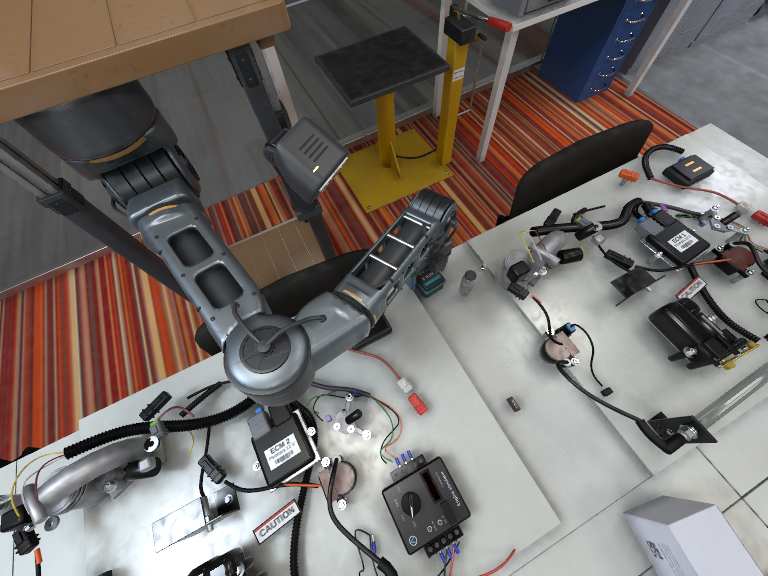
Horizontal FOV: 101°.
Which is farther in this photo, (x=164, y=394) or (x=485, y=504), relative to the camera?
(x=164, y=394)

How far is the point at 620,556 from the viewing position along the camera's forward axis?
1.793 feet

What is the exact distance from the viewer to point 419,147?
81.82 inches

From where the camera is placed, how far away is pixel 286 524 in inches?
23.00

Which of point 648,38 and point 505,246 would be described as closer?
point 505,246

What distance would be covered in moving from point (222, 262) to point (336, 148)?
229 millimetres

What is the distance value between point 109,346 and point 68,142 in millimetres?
1605

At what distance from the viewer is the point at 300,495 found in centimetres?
59.0

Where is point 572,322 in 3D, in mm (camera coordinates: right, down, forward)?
(428, 78, 723)

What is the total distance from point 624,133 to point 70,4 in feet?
4.08

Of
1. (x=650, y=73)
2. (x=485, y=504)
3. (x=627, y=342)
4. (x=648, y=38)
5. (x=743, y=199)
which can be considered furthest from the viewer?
(x=650, y=73)

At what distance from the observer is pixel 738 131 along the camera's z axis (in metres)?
1.98

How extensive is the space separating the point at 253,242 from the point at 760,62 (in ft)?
12.09

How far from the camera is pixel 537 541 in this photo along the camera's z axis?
56.3cm

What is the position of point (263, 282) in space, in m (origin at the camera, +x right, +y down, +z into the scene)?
(-0.581, -0.027, 1.537)

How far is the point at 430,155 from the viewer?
2.04 m

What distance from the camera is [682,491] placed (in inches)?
22.91

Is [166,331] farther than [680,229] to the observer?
Yes

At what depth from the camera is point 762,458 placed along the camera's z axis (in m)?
0.60

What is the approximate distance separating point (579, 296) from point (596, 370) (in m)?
0.17

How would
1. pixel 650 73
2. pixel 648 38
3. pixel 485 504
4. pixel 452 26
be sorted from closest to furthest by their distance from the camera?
pixel 485 504, pixel 452 26, pixel 648 38, pixel 650 73

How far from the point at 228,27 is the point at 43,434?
1.94 m

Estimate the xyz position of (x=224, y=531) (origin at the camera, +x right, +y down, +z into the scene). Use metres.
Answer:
(-0.293, 0.447, 0.585)
